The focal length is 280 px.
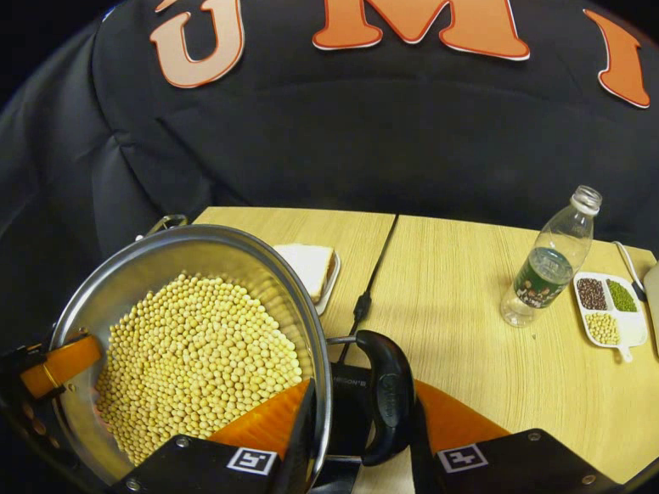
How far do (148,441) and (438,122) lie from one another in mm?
627

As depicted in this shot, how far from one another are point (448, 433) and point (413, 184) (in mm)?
545

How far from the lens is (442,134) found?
1.495ft

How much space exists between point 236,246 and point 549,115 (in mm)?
564

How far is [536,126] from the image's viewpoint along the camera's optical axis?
369 millimetres

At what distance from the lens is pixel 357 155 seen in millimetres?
537

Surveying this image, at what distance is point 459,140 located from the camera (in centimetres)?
45.3

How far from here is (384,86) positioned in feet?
1.362

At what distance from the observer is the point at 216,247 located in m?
0.214

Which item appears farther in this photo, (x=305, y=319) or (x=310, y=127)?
(x=310, y=127)

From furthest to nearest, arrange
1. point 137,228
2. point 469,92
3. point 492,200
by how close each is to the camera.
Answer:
1. point 137,228
2. point 492,200
3. point 469,92

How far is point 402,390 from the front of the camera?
10.4 centimetres

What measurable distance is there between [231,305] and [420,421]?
6.80 inches

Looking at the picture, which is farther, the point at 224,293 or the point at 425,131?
the point at 425,131

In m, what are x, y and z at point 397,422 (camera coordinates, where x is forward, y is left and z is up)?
(0.094, -0.029, -0.083)

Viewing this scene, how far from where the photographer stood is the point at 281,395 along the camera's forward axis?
0.112 meters

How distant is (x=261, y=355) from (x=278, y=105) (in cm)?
50.5

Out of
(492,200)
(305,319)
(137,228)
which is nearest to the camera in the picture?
(305,319)

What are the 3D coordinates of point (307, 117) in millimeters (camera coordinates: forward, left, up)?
(494, 45, 289)

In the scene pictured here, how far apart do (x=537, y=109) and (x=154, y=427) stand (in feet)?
2.323

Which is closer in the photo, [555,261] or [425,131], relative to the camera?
[555,261]

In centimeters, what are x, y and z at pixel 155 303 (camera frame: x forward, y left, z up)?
(21.6, 16.0, -5.2)

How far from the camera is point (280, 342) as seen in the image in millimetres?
185
